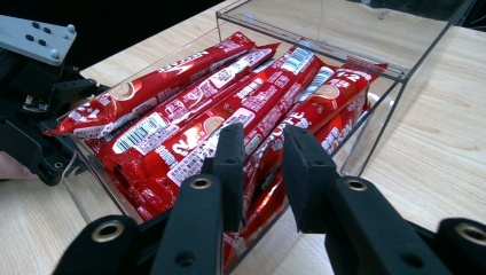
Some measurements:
[request] If the hand sits mid-frame, which side of it, left or right, has less room to spare because of the red sachet near (x=132, y=97)? Return JSON.
[reply] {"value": "left"}
[request] Should a rope on the red sachet near (x=132, y=97) be pulled leftwards to centre it in the frame? Return JSON.
[reply] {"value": "no"}
